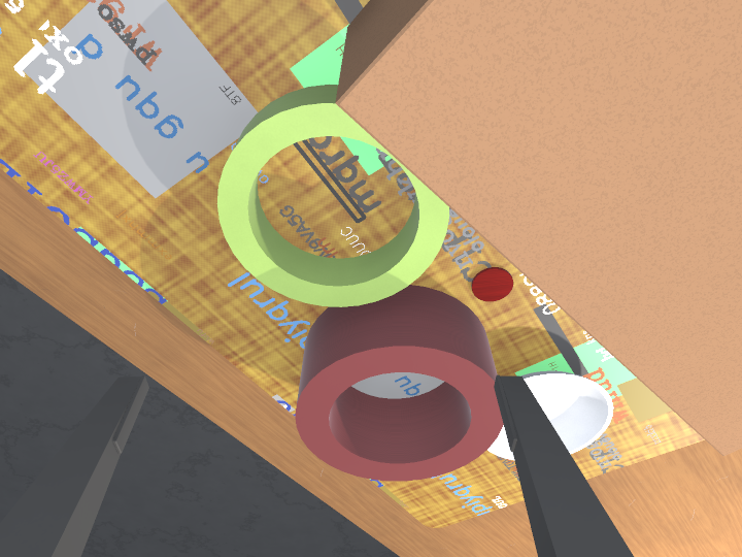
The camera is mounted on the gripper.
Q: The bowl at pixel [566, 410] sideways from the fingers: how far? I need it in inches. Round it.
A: right 6
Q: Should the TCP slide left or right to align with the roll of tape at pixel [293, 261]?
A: left
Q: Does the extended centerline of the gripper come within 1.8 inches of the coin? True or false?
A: False.
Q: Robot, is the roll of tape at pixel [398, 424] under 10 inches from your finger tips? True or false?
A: True.
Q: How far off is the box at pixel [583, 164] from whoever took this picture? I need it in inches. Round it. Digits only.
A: 6
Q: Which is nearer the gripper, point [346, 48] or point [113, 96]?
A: point [346, 48]
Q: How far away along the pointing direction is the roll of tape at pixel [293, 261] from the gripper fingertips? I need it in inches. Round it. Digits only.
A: 4
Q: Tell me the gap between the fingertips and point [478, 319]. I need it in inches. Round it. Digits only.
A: 6
